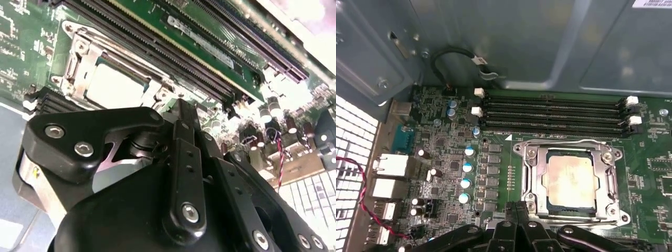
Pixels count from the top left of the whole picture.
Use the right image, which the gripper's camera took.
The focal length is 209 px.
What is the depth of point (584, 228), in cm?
17.2
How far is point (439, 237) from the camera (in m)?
0.096
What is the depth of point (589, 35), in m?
0.146
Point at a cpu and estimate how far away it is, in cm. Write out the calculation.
Pixel: (569, 181)
Edges: (542, 179), (596, 183)
Size in the image = √((596 − 542)² + (183 − 179)²) = 54 px
Real size ≈ 4.7 cm
Depth = focal length × real size ÷ size in the image = 209 × 4.7 ÷ 54 = 18.2 cm
